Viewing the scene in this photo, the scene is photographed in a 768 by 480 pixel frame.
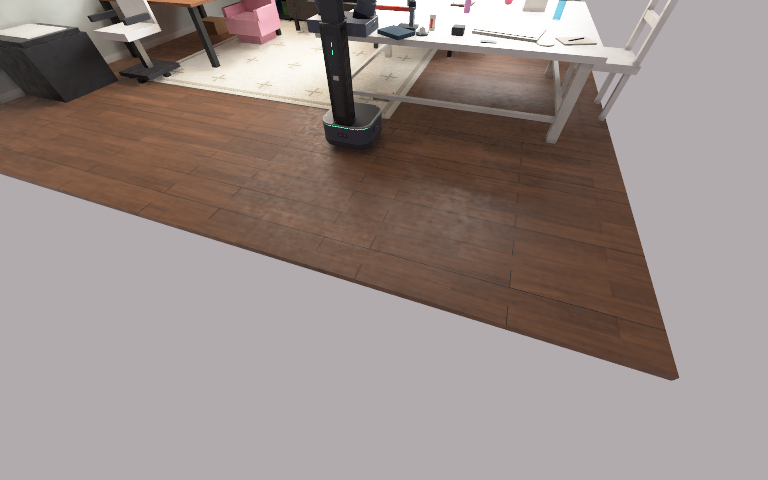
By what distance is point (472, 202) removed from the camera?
2.194 m

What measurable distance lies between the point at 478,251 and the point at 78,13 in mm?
6032

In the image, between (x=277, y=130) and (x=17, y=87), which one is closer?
(x=277, y=130)

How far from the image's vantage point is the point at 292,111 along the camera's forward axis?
10.532ft

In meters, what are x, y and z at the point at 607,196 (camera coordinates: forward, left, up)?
(2.215, -1.732, 0.337)

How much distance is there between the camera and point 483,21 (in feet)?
9.110

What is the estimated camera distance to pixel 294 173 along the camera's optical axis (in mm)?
2466

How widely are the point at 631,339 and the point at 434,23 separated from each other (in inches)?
110.50

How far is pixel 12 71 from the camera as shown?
335.1cm

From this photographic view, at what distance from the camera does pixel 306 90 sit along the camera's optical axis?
351.6 centimetres

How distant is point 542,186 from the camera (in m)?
2.304

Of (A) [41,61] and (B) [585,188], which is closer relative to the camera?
(B) [585,188]

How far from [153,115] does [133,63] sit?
203.8cm

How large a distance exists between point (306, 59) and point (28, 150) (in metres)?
3.274

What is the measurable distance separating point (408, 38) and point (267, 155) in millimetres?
1616

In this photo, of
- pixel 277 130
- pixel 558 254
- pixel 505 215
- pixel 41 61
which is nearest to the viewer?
pixel 558 254

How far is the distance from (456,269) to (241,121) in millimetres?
2782

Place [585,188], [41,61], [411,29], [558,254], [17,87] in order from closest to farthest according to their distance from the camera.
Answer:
[558,254] < [585,188] < [411,29] < [41,61] < [17,87]

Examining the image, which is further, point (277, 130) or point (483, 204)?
point (277, 130)

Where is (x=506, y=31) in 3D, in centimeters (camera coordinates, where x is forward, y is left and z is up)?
(245.1, -105.1, 178.8)

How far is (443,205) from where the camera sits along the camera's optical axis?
2.178m

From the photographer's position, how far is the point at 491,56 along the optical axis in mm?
4250

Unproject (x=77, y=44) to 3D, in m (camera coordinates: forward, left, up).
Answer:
(3.405, 3.651, 2.329)
